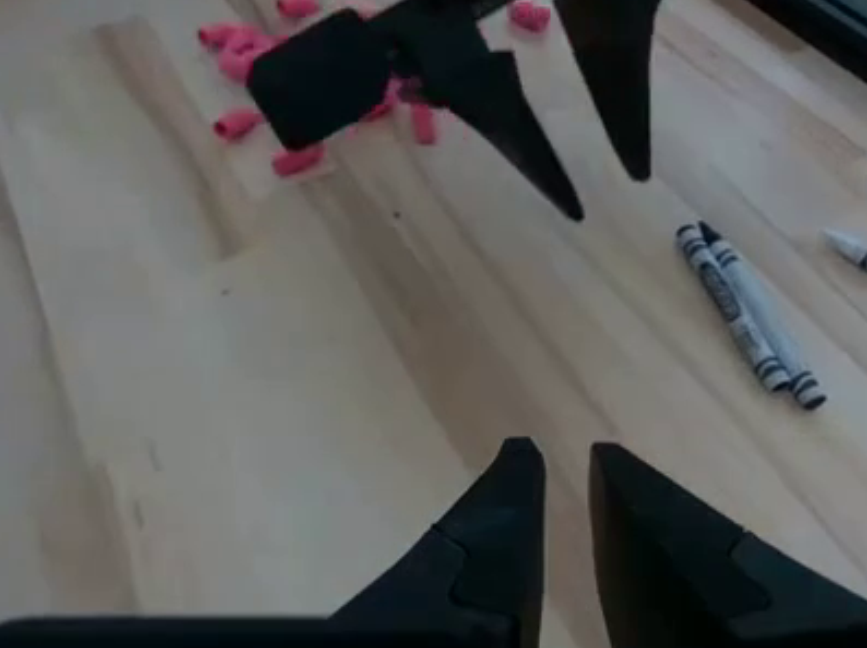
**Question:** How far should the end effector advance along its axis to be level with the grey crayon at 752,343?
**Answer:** Approximately 149 millimetres.

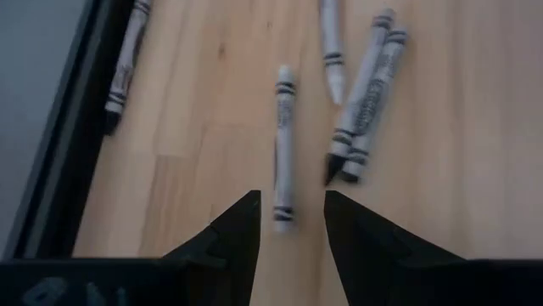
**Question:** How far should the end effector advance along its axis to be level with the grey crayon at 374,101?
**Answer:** Approximately 29 millimetres.

